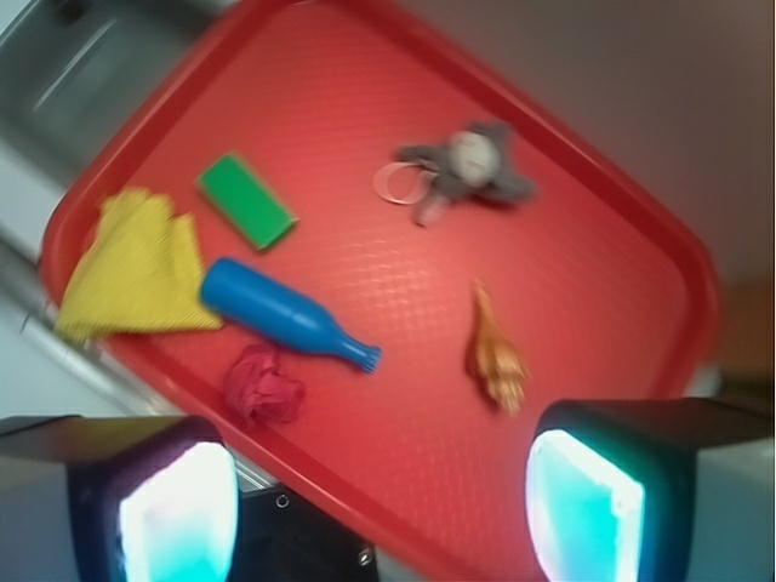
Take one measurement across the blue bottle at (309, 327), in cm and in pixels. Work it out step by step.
Actual size ≈ 12.7 cm
Opposite edges: (205, 276), (378, 362)
Size in pixels = √((378 - 205)² + (362 - 276)²) = 193 px
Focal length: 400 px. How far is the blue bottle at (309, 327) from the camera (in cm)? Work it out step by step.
Distance = focal length × actual size / size in pixels = 400 × 12.7 / 193 = 26.3 cm
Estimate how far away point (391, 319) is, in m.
0.289
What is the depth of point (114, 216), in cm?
26.4
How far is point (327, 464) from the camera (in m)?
0.273
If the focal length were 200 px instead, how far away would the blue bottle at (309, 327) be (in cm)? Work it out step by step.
Distance = focal length × actual size / size in pixels = 200 × 12.7 / 193 = 13.2 cm
